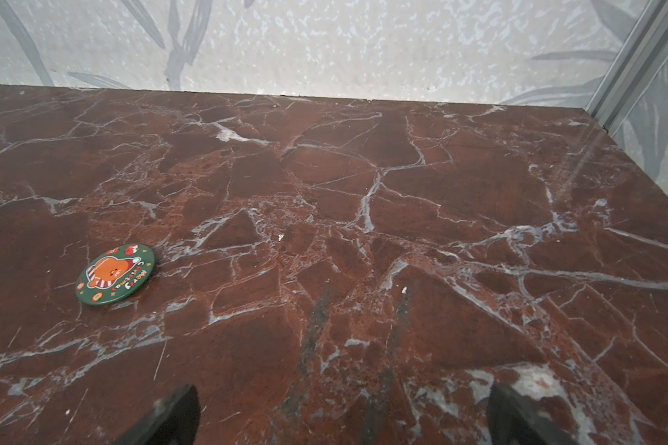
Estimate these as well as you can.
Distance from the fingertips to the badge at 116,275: 18.7 cm.
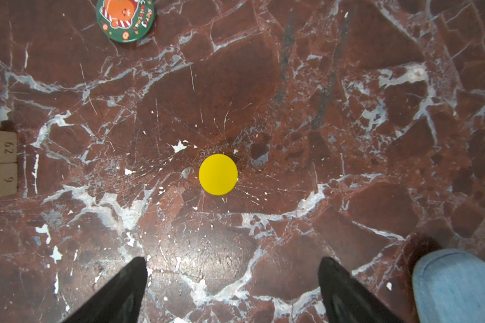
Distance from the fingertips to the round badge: 19.9 cm.
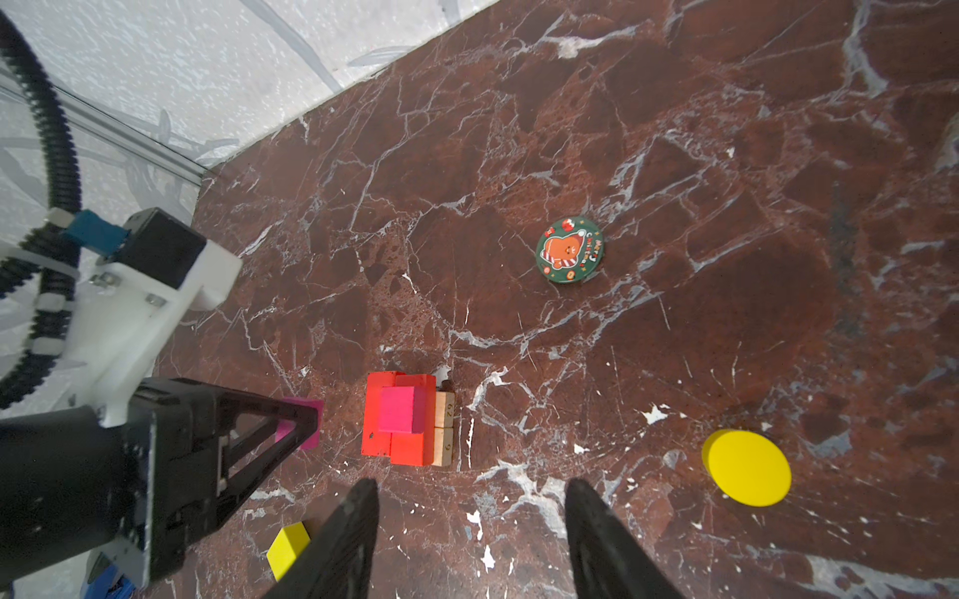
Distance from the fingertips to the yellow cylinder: 14.7 cm.
